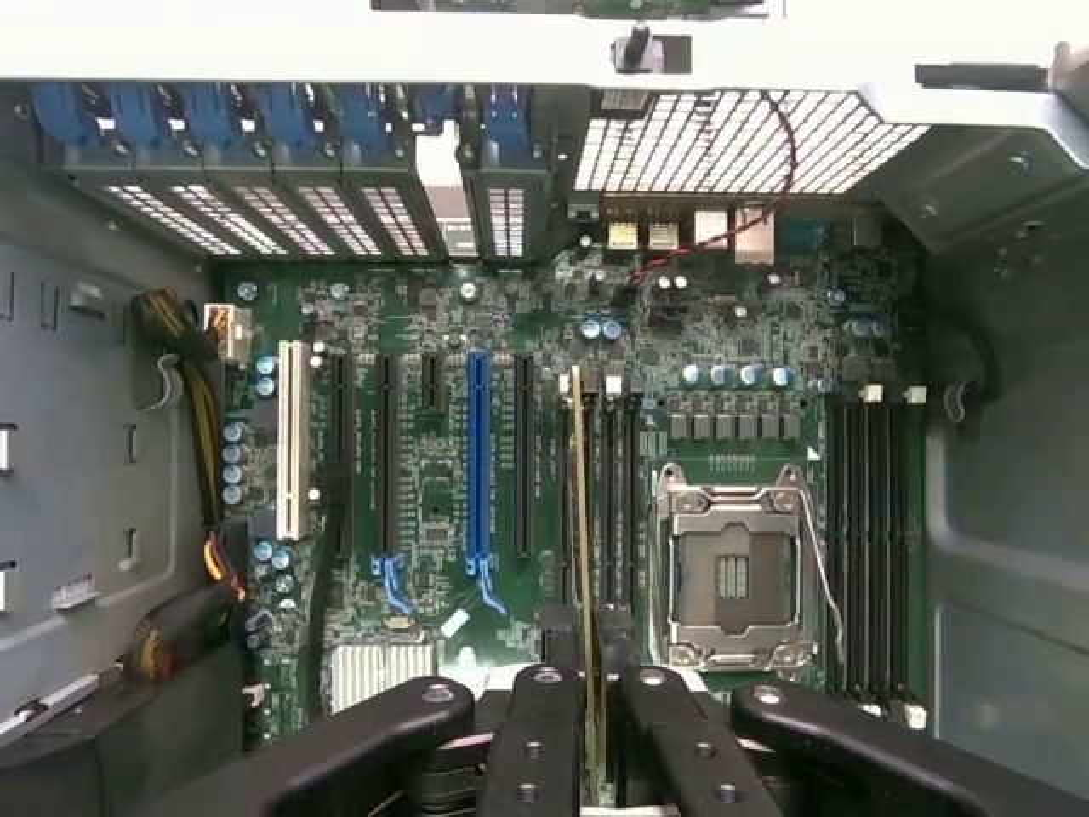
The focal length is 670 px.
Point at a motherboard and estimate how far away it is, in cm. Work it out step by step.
Position in the image: (405, 392)
Opposite edges: (225, 501), (918, 451)
Size in pixels = √((918 − 225)² + (501 − 451)²) = 695 px
Real size ≈ 31.9 cm
Distance = focal length × real size / size in pixels = 670 × 31.9 / 695 = 30.8 cm
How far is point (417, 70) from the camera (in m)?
0.159
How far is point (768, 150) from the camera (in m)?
0.234
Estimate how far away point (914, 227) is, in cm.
26.3
